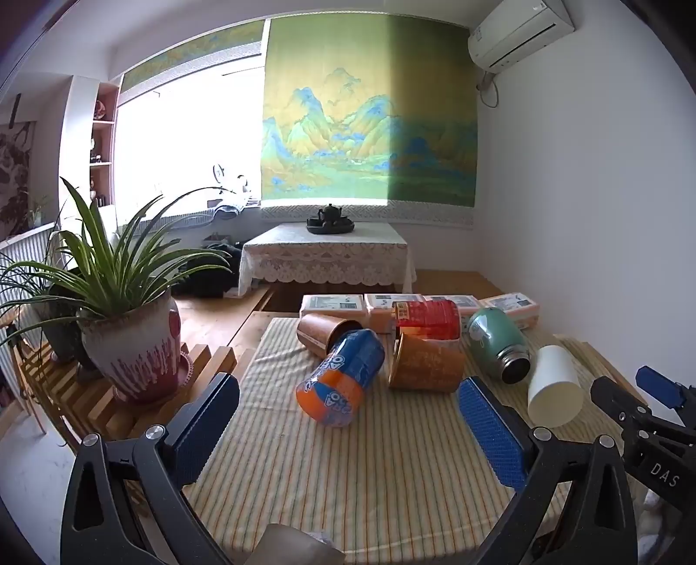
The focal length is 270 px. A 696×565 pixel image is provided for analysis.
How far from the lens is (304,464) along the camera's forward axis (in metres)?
0.23

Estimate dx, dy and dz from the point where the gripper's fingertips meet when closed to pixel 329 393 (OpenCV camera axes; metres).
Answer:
(-0.020, 0.061, 0.121)

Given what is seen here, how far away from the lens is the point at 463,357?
30.8cm

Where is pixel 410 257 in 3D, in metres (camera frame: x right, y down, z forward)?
(0.258, -0.161, 1.105)

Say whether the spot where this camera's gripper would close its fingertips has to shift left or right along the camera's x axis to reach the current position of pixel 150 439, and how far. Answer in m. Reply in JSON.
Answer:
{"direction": "left", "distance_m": 0.058}

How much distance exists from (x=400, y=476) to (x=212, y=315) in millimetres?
1187

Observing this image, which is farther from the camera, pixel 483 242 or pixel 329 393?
pixel 483 242

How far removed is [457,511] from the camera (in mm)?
168

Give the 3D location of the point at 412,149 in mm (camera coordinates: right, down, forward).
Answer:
(410, -958, 1529)

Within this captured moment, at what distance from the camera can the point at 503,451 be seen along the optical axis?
0.07 meters

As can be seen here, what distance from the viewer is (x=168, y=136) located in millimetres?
1941

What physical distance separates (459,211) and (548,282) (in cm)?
85.0

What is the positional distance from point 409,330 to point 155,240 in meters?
0.39

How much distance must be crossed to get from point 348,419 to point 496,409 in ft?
0.68

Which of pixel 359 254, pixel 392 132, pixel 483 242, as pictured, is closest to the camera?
pixel 359 254

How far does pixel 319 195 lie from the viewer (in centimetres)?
167.3

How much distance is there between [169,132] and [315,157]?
187.1 centimetres

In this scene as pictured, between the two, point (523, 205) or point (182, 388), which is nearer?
point (182, 388)

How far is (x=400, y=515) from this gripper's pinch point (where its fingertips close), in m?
0.17

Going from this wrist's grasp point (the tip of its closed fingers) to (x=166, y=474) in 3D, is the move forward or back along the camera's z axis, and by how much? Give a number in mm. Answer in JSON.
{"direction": "back", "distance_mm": 87}

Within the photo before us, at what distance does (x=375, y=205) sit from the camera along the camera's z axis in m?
1.69

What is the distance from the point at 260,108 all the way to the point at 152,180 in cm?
167.8

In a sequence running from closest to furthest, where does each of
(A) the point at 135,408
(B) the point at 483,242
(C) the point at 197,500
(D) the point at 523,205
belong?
1. (C) the point at 197,500
2. (A) the point at 135,408
3. (D) the point at 523,205
4. (B) the point at 483,242

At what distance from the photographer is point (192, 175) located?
2.15 m

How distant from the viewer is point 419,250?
1806 millimetres

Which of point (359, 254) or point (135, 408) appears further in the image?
point (359, 254)

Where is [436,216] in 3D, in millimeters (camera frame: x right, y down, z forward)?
(595, -542, 1706)
